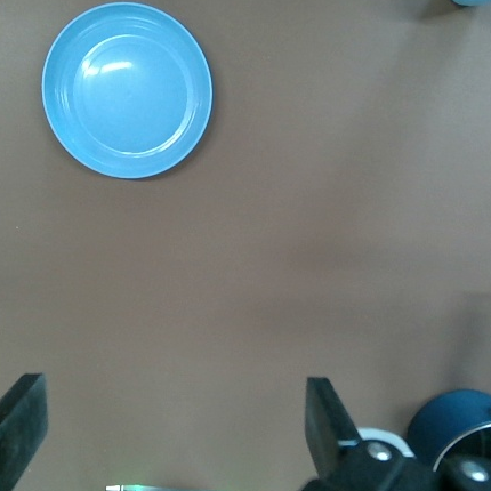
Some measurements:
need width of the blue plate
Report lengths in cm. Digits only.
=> 20.0
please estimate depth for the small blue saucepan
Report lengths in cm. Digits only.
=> 56.9
